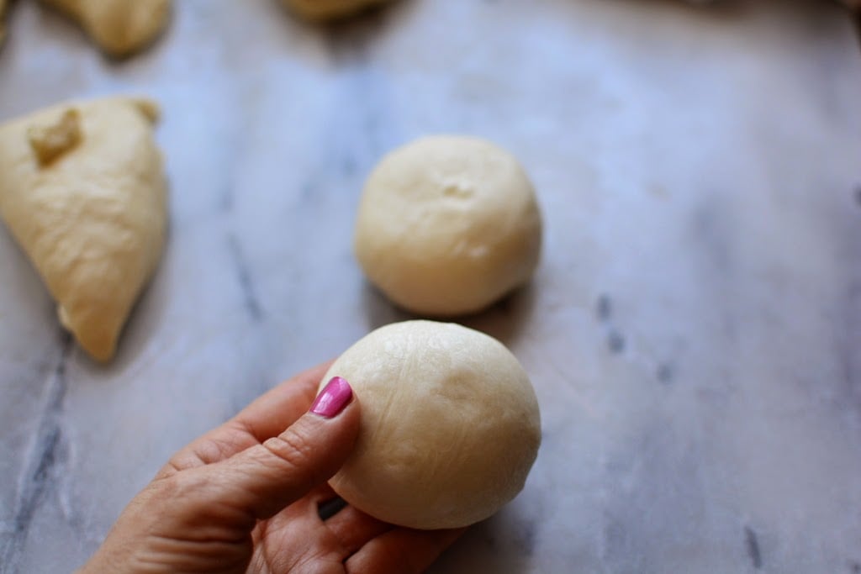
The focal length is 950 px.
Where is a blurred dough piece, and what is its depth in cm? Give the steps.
Pixel: (449, 225)
Edge pixels: (354, 246), (536, 203)
Span in pixels = √((536 - 354)² + (246 - 203)²) = 187 px
Physical span ≈ 6.9 cm
Depth = focal length × physical span / span in pixels = 950 × 6.9 / 187 = 35.1 cm
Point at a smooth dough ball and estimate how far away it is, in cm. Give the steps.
Pixel: (435, 424)
Edge pixels: (427, 321), (446, 528)
Span in pixels = √((446 - 427)² + (528 - 321)²) = 208 px
Physical span ≈ 6.2 cm
Depth = focal length × physical span / span in pixels = 950 × 6.2 / 208 = 28.3 cm
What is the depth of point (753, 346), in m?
0.358
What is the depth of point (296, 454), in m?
0.259
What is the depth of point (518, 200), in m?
0.352
